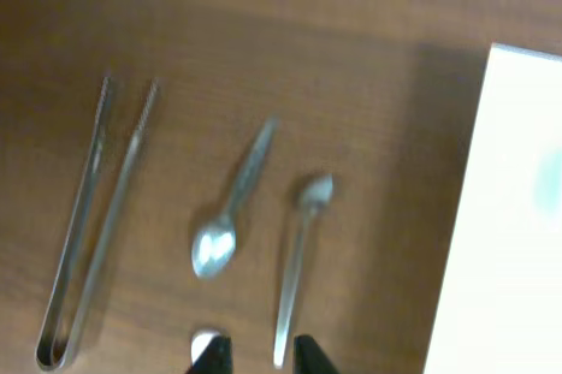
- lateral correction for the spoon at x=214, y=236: left
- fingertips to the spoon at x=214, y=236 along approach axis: 18 cm
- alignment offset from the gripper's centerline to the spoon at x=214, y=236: 4 cm left and 6 cm down
